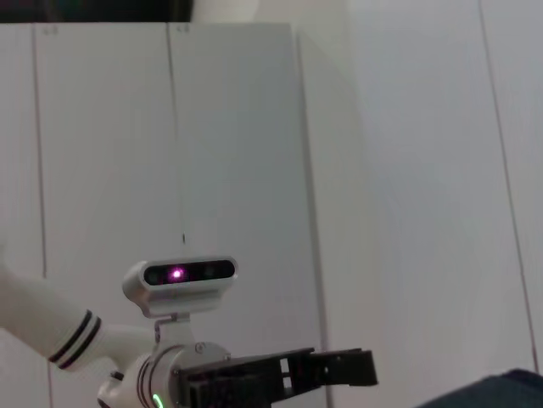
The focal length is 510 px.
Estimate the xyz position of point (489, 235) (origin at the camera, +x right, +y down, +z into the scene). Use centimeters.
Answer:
(27.2, 3.9, 66.5)

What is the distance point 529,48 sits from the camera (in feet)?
1.910

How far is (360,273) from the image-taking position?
102.7cm

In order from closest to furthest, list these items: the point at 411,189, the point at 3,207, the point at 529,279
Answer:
1. the point at 529,279
2. the point at 411,189
3. the point at 3,207

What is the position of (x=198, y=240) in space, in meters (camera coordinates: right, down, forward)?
(-0.184, 0.081, 1.203)

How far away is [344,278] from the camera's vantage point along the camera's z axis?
1102 mm

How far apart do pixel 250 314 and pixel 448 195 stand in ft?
2.016

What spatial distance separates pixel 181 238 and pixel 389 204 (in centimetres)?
52.0

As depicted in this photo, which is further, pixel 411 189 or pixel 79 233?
pixel 79 233

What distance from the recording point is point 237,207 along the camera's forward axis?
122.7 centimetres

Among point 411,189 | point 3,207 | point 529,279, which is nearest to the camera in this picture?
point 529,279

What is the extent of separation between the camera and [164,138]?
1.232 meters

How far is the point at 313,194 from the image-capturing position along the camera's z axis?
49.44 inches

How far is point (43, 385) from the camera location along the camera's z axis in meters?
1.130

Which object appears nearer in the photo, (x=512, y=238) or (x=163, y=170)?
(x=512, y=238)

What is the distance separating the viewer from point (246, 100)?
128.1 cm

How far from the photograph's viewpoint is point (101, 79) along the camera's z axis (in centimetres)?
123.8

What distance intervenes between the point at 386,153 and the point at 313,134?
36.1cm

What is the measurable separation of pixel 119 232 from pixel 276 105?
48.7 centimetres

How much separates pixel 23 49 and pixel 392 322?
1026mm

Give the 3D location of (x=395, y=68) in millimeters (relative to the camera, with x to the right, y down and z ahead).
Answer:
(197, -228, 860)

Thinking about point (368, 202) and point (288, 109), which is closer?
point (368, 202)

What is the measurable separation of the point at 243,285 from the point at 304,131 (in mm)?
409
